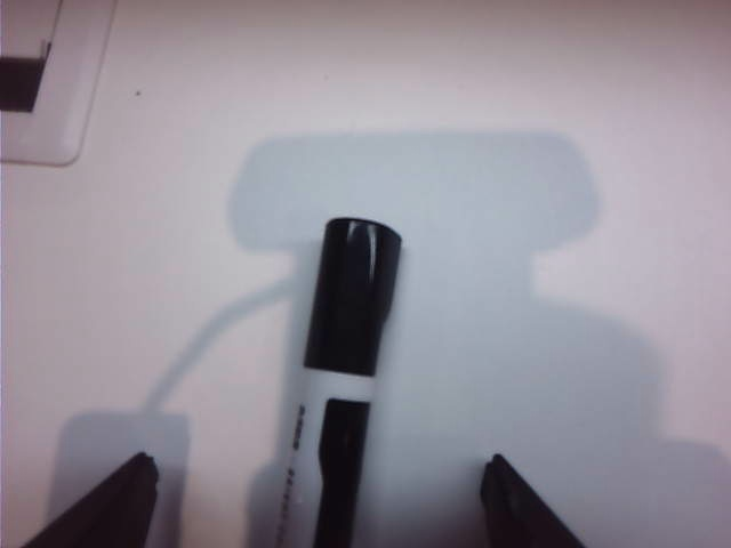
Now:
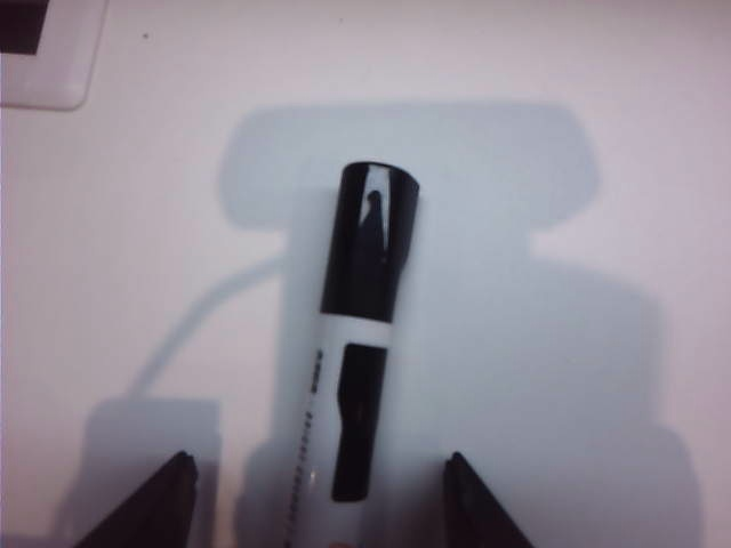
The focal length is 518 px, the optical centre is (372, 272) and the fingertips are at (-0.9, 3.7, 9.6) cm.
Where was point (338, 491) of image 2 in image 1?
[320, 545]
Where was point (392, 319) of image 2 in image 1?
[375, 372]
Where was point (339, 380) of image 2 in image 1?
[321, 437]
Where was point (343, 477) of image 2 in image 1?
[324, 532]
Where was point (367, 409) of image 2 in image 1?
[348, 465]
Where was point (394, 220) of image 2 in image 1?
[376, 276]
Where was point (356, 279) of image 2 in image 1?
[339, 334]
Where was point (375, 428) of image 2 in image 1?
[358, 481]
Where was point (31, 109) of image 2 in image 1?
[26, 164]
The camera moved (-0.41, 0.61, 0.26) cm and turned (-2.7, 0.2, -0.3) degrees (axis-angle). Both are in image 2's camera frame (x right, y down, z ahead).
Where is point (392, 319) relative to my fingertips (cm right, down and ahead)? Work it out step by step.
Match in image 1: (375, 372)
Lens distortion: small
Corrected for the turn = (375, 372) rotated by (2.7, -0.2, 0.3) degrees = (373, 347)
Parallax in y = 347 − 319 = 28 px
Pixels from centre = 347 − 272 = 75 px
Depth = (focal length × move down − pixels from centre × move ahead) / parallax = (518 × 0.61 − 75 × 0.26) / 28 = (315.98 − 19.5) / 28 = 296.48 / 28 = 10.6 cm
Right of the camera = (x − centre x) × depth / focal length = (392 − 372) × 10.6 / 518 = 0.4 cm
Down from the camera = (y − centre y) × depth / focal length = (319 − 272) × 10.6 / 518 = 1.0 cm
From the fingertips = (right, down, depth) − fingertips = (0.4, 1.0, 10.6) − (-0.9, 3.7, 9.6) = (1.3, -2.7, 1.0) cm
Between the fingers? no
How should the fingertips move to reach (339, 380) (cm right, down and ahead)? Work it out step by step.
Match in image 1: (321, 437)
Lens distortion: small
Corrected for the turn = (321, 437) rotated by (2.7, -0.2, 0.3) degrees = (319, 410)
Parallax in y = 410 − 380 = 30 px
Pixels from centre = 410 − 272 = 138 px
Depth = (focal length × move down − pixels from centre × move ahead) / parallax = (518 × 0.61 − 138 × 0.26) / 30 = (315.98 − 35.88) / 30 = 280.1 / 30 = 9.3 cm
Right of the camera = (x − centre x) × depth / focal length = (339 − 372) × 9.3 / 518 = -0.6 cm
Down from the camera = (y − centre y) × depth / focal length = (380 − 272) × 9.3 / 518 = 1.9 cm
From the fingertips = (right, down, depth) − fingertips = (-0.6, 1.9, 9.3) − (-0.9, 3.7, 9.6) = (0.3, -1.8, -0.3) cm
Between the fingers? maybe
